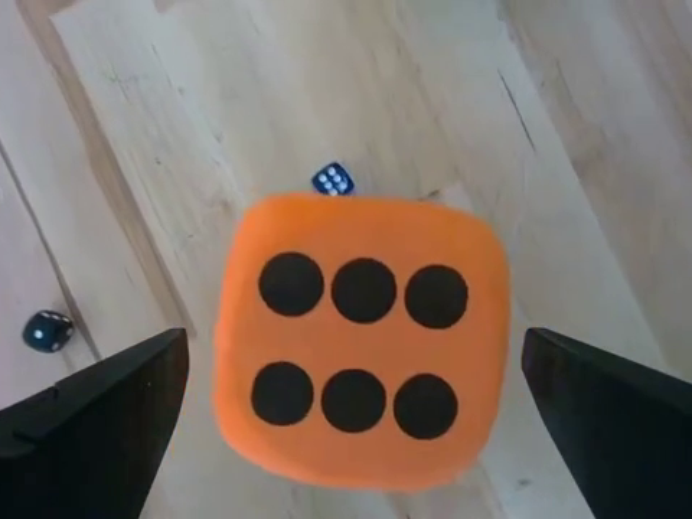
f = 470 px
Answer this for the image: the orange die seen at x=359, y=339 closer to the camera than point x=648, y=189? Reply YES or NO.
YES.
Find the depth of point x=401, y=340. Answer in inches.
The camera is 4.8 inches from point x=401, y=340.
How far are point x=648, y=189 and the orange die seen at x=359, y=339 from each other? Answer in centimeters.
The distance is about 16.1 centimeters.
